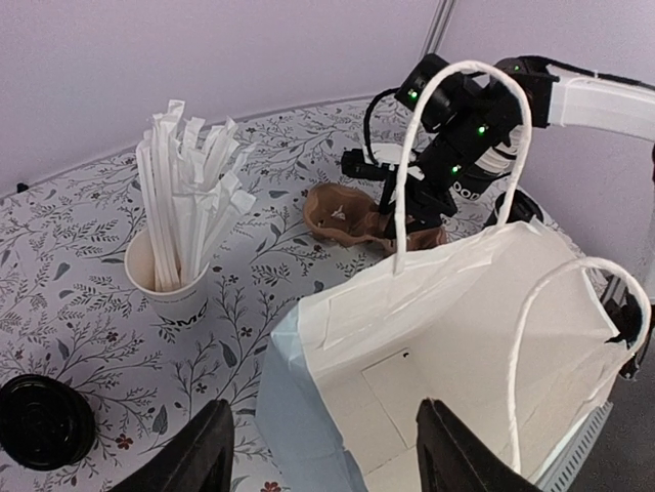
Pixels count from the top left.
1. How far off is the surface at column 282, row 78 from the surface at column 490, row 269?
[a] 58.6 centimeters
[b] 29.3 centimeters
[a] 58.6 centimeters
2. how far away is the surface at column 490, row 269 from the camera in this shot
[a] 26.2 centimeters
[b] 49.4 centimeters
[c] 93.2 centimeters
[a] 26.2 centimeters
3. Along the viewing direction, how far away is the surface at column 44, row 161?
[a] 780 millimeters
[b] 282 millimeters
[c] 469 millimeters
[c] 469 millimeters
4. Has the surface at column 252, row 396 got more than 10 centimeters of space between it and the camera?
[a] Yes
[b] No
[a] Yes
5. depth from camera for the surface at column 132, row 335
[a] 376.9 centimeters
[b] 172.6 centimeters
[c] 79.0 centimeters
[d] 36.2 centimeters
[d] 36.2 centimeters
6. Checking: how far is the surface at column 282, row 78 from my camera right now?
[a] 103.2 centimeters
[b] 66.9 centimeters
[b] 66.9 centimeters
